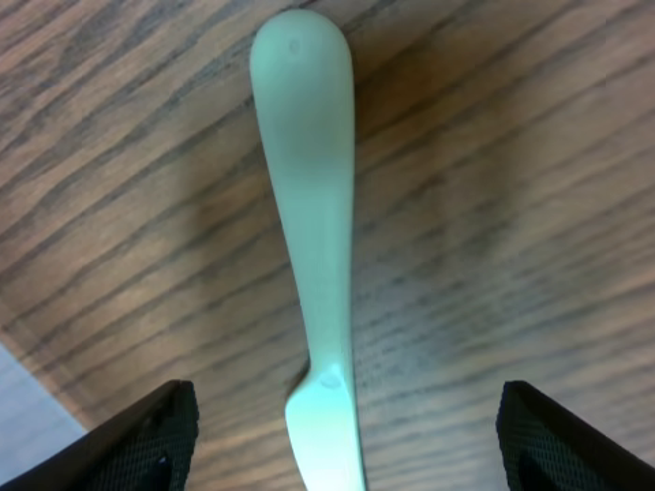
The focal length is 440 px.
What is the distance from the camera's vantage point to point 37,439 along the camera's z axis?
154 mm

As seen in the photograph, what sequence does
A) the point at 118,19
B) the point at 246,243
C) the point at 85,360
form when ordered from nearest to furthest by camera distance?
the point at 118,19
the point at 246,243
the point at 85,360

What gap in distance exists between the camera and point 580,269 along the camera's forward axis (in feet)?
0.38

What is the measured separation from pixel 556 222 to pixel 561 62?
3.9cm

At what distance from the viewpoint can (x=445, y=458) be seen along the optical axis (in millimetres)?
146

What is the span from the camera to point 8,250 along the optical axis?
0.410 feet

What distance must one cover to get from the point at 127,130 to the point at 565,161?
0.11 meters

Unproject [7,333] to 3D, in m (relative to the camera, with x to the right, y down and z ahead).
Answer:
(-0.097, 0.027, 0.137)

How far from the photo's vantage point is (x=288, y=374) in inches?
5.35

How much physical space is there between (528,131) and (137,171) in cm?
9.6

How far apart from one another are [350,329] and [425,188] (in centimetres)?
4.5

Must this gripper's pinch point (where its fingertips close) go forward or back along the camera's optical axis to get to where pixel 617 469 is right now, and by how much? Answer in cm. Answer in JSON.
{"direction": "back", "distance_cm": 3.7}

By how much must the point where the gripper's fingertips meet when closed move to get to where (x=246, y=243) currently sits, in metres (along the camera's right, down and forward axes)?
(-0.024, -0.035, 0.024)

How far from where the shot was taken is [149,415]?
0.08m

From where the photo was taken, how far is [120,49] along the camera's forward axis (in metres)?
0.10

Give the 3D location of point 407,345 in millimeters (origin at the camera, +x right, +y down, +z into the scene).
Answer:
(23, 29, 129)

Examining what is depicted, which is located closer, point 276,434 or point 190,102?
point 190,102

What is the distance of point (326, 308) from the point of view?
12.3 centimetres

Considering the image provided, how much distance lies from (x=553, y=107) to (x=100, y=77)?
0.345 feet

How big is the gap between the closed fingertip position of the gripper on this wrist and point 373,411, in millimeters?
51

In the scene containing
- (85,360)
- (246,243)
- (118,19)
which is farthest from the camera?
(85,360)

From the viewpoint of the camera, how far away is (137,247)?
12.2 cm

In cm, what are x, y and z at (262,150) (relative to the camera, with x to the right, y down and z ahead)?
(-1.6, -2.3, 10.9)

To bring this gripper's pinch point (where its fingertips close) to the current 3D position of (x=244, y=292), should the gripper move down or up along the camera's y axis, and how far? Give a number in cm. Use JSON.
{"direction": "up", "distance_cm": 2.1}

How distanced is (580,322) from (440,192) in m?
0.06

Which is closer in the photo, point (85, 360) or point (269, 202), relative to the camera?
point (269, 202)
